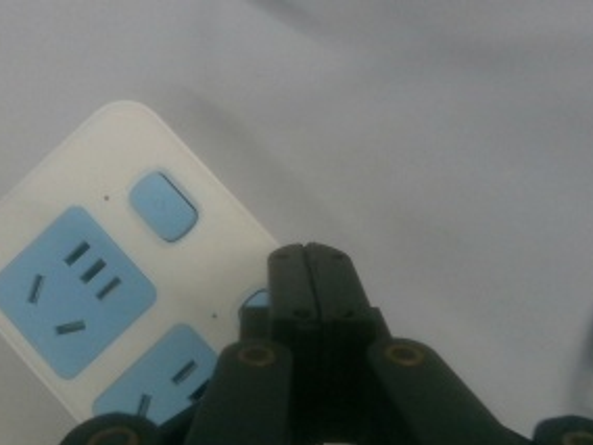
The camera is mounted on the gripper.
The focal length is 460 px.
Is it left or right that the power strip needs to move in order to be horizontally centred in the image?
right
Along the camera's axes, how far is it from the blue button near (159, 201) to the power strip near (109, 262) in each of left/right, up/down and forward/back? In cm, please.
left by 1.3 centimeters / down by 1.6 centimeters / forward by 0.0 centimeters
